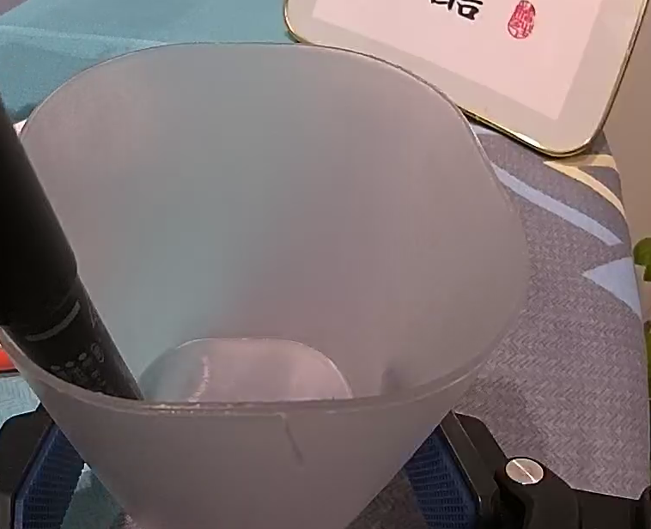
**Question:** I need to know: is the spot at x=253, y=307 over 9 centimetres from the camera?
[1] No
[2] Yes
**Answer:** 2

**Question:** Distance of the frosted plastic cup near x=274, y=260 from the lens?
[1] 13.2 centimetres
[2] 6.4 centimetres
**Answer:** 1

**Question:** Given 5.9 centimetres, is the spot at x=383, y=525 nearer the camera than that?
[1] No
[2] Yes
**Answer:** 1

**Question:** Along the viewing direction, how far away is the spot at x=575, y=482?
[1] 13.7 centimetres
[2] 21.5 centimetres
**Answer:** 1

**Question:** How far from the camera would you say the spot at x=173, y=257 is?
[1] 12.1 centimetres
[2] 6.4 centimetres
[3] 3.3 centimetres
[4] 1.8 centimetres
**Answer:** 1

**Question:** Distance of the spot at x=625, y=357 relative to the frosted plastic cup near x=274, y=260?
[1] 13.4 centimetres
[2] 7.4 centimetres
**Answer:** 1

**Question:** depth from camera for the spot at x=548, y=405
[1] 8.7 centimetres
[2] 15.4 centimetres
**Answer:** 2

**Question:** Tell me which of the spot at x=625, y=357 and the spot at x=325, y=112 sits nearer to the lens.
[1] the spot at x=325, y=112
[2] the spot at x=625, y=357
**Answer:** 1

